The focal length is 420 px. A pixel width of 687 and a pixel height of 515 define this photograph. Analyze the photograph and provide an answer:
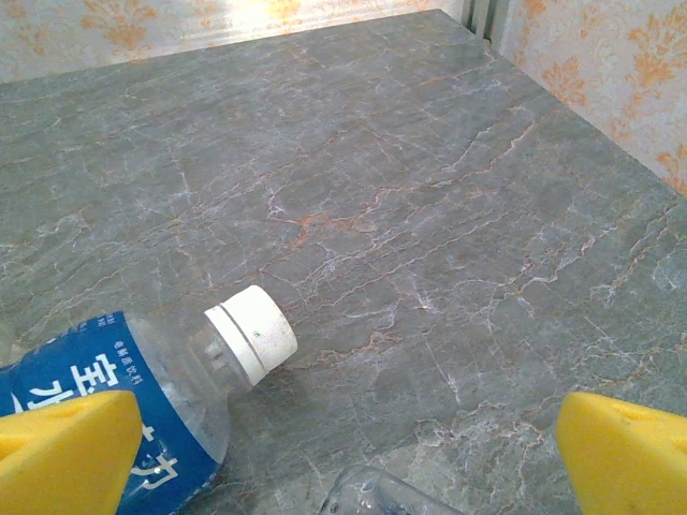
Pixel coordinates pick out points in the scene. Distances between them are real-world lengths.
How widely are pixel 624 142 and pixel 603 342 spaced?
230 mm

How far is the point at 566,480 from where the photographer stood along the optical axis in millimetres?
145

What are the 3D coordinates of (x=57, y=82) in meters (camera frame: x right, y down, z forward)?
(-0.253, -0.150, 0.361)

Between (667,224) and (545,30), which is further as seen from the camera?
(545,30)

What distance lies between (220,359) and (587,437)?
10.3 cm

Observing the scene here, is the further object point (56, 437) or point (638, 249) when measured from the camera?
point (638, 249)

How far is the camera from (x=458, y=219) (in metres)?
0.23

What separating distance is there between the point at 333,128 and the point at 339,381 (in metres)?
0.19

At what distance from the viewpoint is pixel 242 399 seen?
0.555 feet

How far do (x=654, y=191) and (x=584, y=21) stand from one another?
18.5 cm

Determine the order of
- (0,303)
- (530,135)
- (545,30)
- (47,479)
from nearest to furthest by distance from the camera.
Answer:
(47,479), (0,303), (530,135), (545,30)

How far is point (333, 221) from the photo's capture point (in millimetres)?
233

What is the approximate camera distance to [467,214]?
0.23 meters

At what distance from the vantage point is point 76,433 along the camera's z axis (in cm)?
7.3

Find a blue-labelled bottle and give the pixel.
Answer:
(140, 386)

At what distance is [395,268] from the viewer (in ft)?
0.69

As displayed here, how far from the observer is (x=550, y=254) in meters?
0.21

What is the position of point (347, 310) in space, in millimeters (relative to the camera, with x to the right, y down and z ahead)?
(0, 26, 195)
